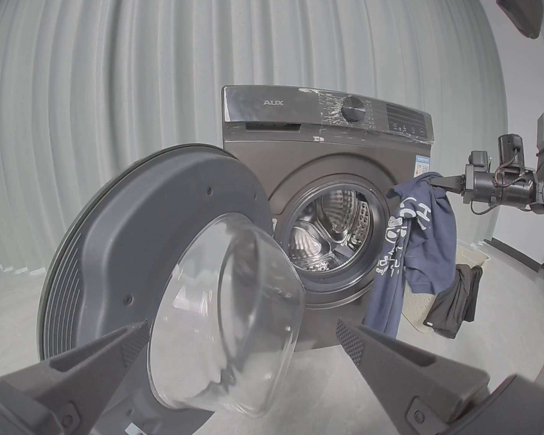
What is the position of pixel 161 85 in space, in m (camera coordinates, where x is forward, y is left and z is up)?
(0.713, 0.483, 0.619)

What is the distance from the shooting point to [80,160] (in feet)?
2.300

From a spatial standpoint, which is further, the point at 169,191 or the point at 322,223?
the point at 322,223

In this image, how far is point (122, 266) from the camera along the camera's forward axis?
106mm

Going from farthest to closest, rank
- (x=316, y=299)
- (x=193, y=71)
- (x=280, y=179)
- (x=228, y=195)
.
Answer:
(x=193, y=71) > (x=316, y=299) > (x=280, y=179) > (x=228, y=195)

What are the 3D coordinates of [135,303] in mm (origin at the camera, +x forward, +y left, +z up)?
(116, 99, -64)

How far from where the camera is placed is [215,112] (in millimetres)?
837

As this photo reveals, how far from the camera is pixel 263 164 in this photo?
1.421 ft

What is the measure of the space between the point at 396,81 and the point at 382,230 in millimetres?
992

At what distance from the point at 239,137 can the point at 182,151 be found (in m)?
0.257

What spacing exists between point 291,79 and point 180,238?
3.230ft

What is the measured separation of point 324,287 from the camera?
1.884 feet

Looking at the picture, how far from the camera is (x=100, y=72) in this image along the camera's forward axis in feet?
1.910

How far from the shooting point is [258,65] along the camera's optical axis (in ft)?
2.542

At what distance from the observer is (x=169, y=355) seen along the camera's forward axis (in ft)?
0.481

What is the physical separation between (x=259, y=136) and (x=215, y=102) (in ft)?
1.926

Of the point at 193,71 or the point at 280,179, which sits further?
the point at 193,71

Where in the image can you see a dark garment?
[456,297]
